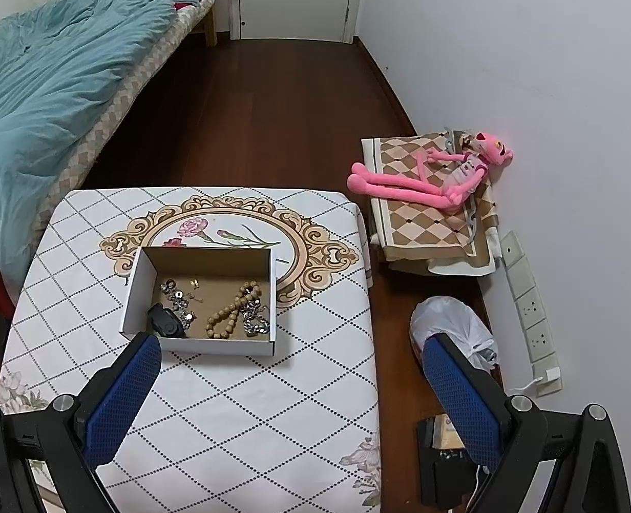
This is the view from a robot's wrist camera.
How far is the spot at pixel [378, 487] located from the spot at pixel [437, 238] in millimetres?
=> 640 mm.
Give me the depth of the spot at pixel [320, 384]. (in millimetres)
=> 373 mm.
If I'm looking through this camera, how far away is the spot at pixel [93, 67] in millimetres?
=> 553 mm.
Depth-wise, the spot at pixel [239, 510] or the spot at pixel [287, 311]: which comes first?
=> The spot at pixel [239, 510].
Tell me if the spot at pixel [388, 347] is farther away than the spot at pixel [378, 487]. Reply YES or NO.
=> YES.
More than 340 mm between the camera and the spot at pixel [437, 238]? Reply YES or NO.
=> YES.
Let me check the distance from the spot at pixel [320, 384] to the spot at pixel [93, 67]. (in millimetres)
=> 878 mm.
